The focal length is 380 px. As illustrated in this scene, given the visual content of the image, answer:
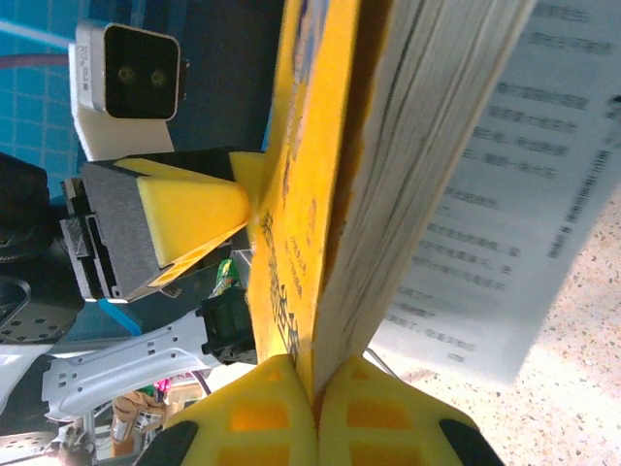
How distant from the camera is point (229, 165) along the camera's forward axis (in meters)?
0.22

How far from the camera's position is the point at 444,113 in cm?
7.1

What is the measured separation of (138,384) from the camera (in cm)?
43.7

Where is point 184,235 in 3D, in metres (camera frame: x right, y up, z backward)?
(-0.046, 0.001, -0.139)

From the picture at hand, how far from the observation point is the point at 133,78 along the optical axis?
186 millimetres

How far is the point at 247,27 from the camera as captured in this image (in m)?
0.64

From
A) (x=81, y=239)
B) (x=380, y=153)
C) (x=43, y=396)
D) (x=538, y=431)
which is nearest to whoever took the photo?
(x=380, y=153)

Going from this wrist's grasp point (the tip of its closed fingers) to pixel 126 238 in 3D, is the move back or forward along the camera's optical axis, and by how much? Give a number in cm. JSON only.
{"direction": "forward", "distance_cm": 5.3}

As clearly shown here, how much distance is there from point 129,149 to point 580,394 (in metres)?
0.33

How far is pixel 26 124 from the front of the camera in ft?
1.74

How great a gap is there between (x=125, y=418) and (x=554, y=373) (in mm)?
1019

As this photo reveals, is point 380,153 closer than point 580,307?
Yes

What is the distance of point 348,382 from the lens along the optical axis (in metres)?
0.08

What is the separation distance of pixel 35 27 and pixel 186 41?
0.651ft

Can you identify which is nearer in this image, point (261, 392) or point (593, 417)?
point (261, 392)

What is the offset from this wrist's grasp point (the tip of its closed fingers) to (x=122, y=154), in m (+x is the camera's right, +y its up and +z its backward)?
(-0.098, 0.076, -0.100)

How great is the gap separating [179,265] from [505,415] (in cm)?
29.3

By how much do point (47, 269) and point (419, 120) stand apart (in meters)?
0.27

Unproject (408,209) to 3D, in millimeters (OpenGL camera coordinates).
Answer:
(20, 6, -78)

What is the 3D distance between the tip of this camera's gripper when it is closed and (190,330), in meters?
0.38

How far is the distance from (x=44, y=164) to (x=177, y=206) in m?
0.55

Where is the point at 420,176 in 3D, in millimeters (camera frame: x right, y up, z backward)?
(21, 12, -75)

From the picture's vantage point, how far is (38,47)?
515 mm

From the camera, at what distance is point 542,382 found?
28.4 centimetres

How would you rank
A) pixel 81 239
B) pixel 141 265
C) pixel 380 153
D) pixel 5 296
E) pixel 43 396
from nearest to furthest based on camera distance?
pixel 380 153 → pixel 141 265 → pixel 81 239 → pixel 5 296 → pixel 43 396

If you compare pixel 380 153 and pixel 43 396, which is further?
pixel 43 396

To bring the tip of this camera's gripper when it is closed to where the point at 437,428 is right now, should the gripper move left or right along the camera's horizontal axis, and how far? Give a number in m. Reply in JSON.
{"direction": "right", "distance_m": 0.018}
